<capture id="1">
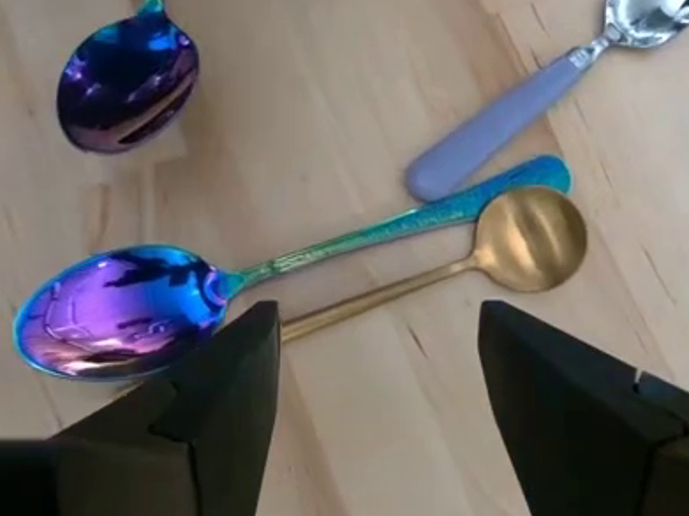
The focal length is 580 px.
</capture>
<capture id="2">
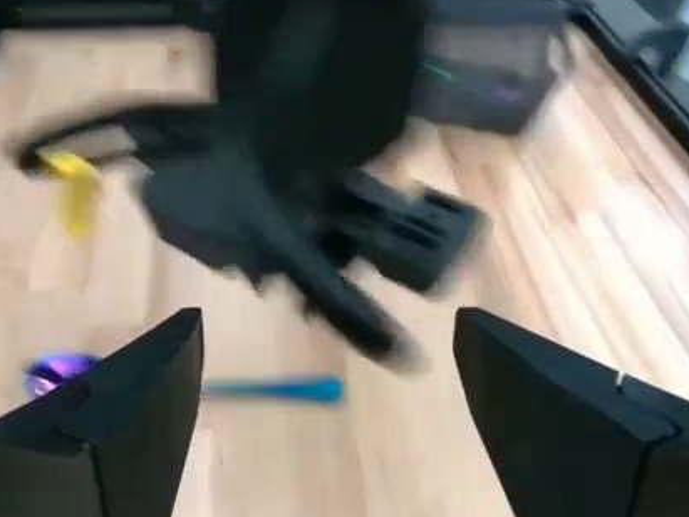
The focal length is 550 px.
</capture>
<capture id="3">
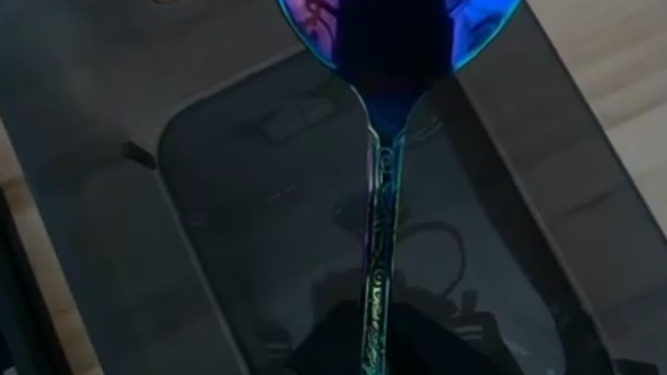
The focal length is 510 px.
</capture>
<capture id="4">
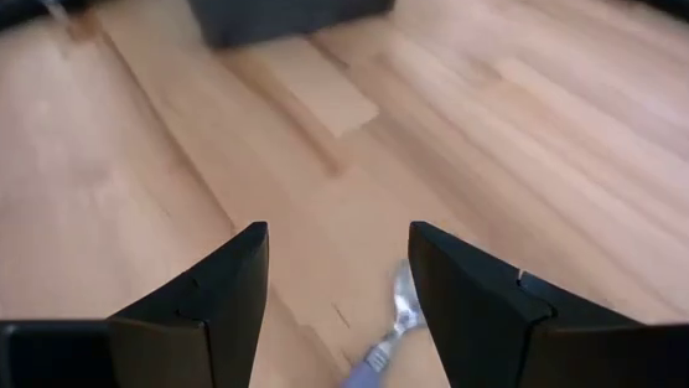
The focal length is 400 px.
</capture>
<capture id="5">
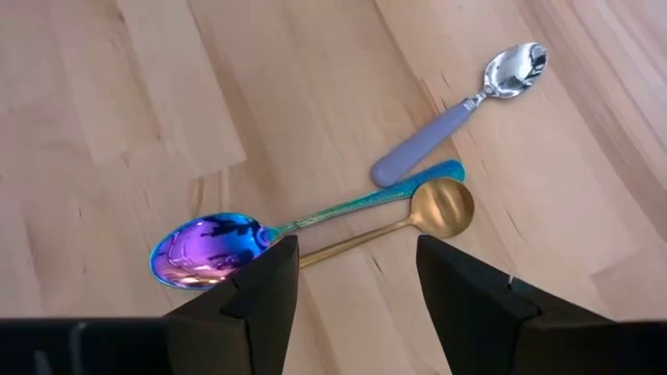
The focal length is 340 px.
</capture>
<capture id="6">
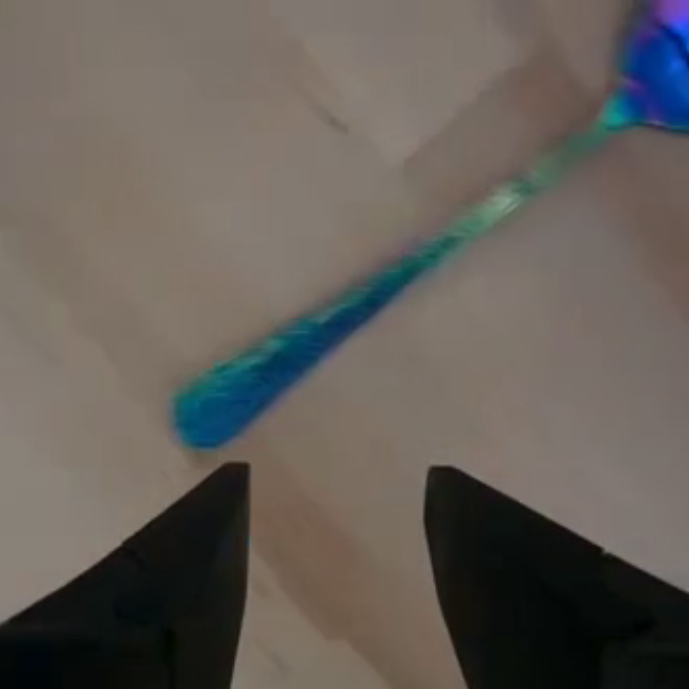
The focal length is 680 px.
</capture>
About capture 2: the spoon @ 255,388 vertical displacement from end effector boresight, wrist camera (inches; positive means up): -6.7
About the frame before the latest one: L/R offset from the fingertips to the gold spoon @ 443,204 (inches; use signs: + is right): 2.4
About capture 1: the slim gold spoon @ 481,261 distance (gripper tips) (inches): 4.6
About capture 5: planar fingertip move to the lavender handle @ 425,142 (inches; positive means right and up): [2.2, 0.1]
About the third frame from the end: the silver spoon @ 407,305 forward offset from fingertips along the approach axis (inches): 3.2
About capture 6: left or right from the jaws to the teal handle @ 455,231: right
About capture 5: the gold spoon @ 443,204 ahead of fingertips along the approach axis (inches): 4.1
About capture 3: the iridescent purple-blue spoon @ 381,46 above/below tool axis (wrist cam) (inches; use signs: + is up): 2.2
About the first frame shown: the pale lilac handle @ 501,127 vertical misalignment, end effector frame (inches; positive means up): 0.5
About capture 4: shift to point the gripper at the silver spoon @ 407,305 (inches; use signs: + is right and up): [1.7, -3.5]
